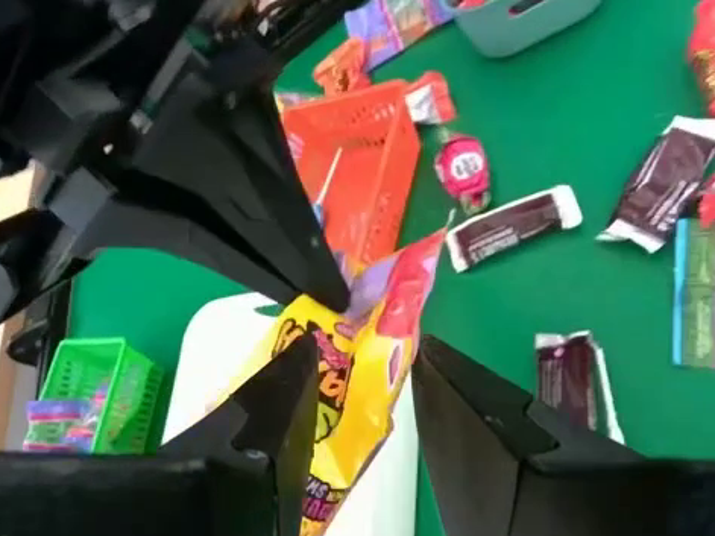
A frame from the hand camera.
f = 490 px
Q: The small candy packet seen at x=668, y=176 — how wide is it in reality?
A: 2.9 centimeters
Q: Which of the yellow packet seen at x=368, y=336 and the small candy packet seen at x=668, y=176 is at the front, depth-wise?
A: the yellow packet
